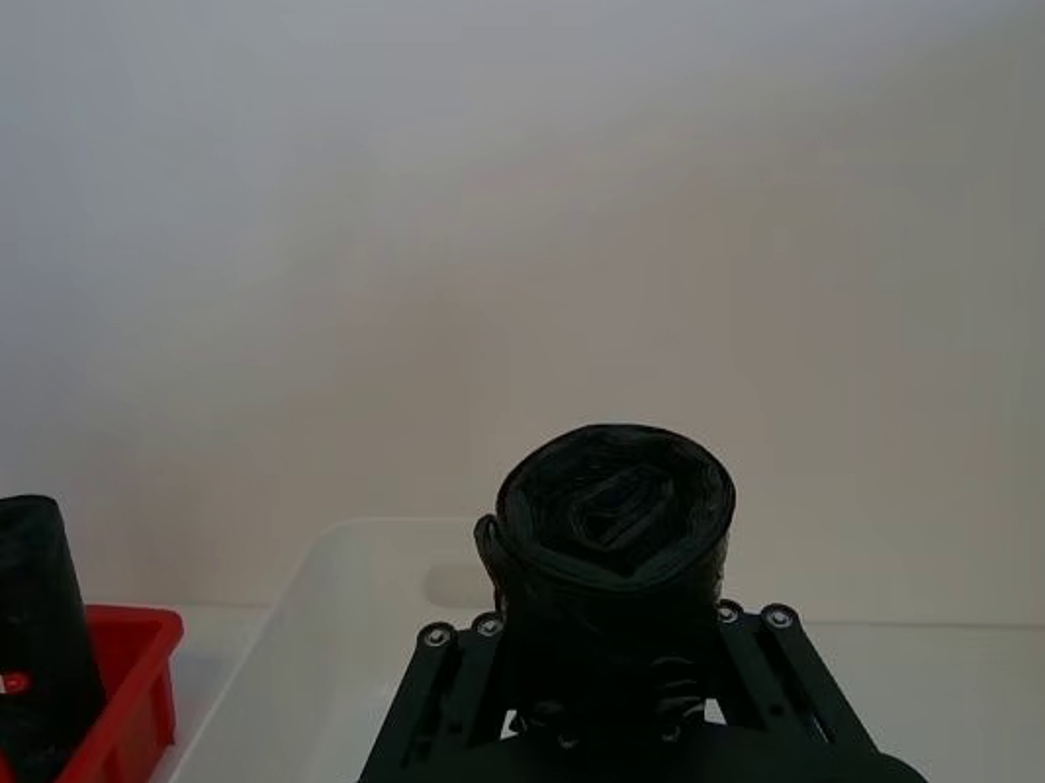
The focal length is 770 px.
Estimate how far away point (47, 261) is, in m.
0.453
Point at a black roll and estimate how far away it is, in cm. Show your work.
Position in the image: (601, 545)
Edge pixels: (494, 582), (721, 582)
Apparent span = 721 - 494 = 227 px
Actual span: about 3.7 cm
Depth = focal length * actual span / apparent span = 770 * 3.7 / 227 = 12.6 cm
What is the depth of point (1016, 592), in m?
0.528
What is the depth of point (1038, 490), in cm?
50.3
